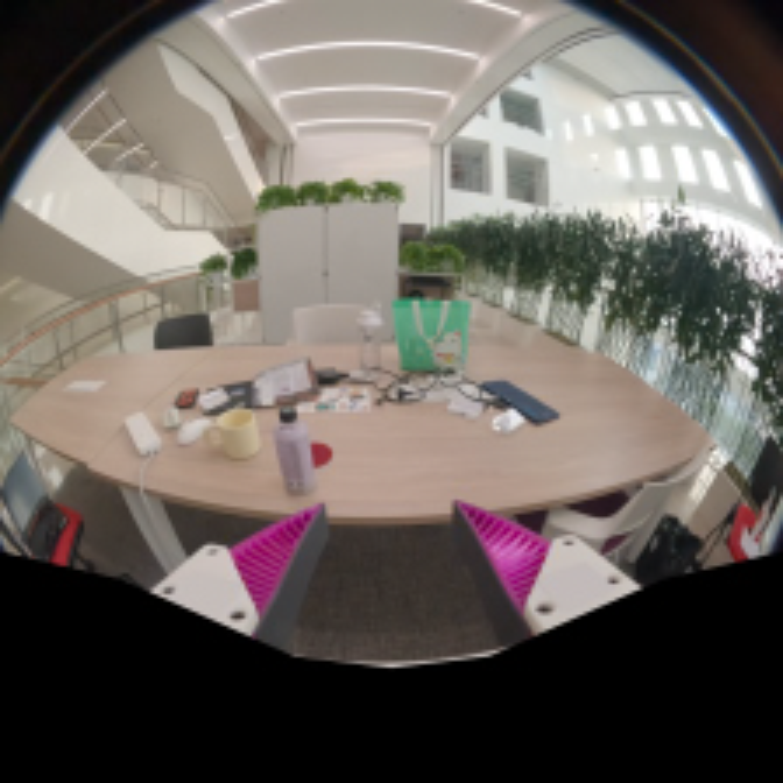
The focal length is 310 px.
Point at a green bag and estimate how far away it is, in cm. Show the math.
Pixel: (431, 333)
Opposite edges: (396, 335), (466, 335)
Apparent size = 466 − 396 = 70 px
True size ≈ 25.0 cm
Depth = focal length × true size / apparent size = 310 × 25.0 / 70 = 110.7 cm
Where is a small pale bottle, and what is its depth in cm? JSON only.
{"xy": [291, 438], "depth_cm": 48.7}
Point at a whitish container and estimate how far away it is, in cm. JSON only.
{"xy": [239, 431], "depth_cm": 59.1}
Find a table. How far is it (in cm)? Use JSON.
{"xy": [526, 449], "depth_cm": 69.2}
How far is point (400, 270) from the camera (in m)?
3.260
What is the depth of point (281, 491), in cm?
54.0
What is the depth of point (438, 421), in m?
0.809
